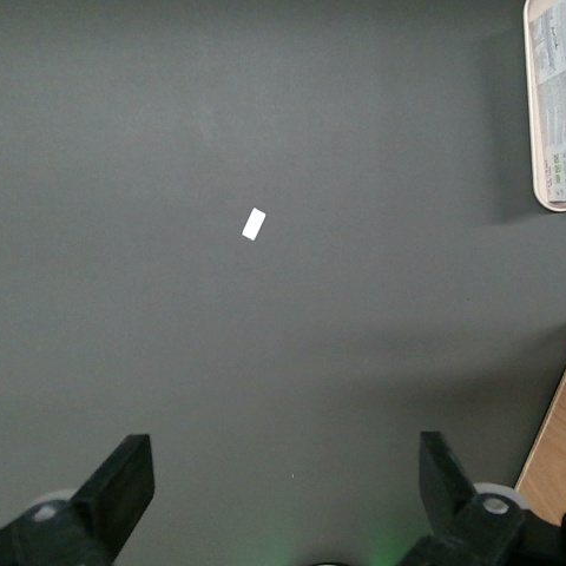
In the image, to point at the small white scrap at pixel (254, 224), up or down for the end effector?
up
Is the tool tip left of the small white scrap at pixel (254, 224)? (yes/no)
no
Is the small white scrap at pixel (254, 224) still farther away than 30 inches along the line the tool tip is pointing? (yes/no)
no
